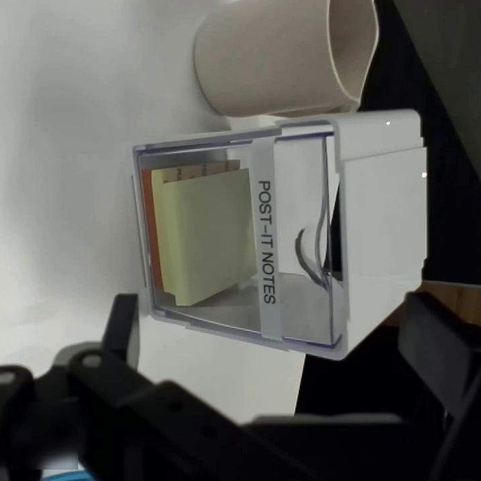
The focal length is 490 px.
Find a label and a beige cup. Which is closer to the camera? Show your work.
Label: pixel (262, 174), depth ~ 23.7 cm
Beige cup: pixel (282, 49), depth ~ 29.5 cm
Depths: 23.7 < 29.5
Answer: label
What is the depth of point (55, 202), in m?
0.268
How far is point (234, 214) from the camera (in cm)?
33.1
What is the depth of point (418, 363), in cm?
14.9
